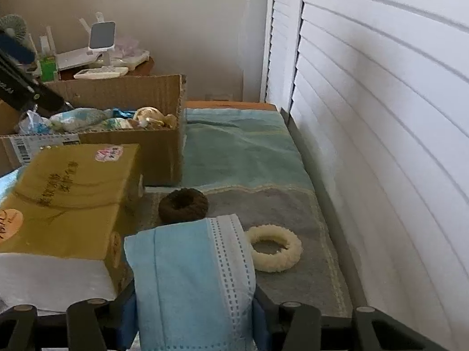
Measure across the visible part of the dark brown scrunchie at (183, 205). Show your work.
Actual size ≈ 4.2 cm
Edge pixels: (158, 209), (207, 201)
Apparent size = √((207 - 158)² + (209 - 201)²) = 50 px
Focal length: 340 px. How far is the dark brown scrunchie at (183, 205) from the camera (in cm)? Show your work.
Distance from the camera = focal length × actual size / apparent size = 340 × 4.2 / 50 = 28.6 cm
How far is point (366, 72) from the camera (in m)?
0.229
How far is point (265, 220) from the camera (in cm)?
27.8
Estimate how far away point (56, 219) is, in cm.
20.3
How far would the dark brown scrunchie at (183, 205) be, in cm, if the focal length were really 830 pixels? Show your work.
Distance from the camera = focal length × actual size / apparent size = 830 × 4.2 / 50 = 69.7 cm
